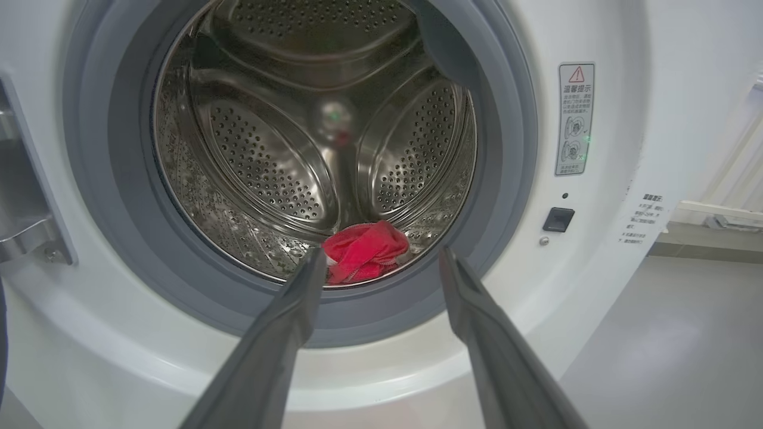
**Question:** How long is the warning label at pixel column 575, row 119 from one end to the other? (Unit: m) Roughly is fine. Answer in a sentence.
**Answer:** The length of the warning label at pixel column 575, row 119 is about 0.08 metres.

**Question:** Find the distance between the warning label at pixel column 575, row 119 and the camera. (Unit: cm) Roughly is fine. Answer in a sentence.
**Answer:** The warning label at pixel column 575, row 119 lies at roughly 20 centimetres from the camera.

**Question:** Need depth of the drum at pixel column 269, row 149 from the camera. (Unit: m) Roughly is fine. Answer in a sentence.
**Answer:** From where the picture was taken, the drum at pixel column 269, row 149 is about 0.51 metres away.

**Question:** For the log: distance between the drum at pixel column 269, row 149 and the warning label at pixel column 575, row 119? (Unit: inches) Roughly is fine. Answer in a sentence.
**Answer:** distance from the drum at pixel column 269, row 149 to the warning label at pixel column 575, row 119 is roughly 18 inches

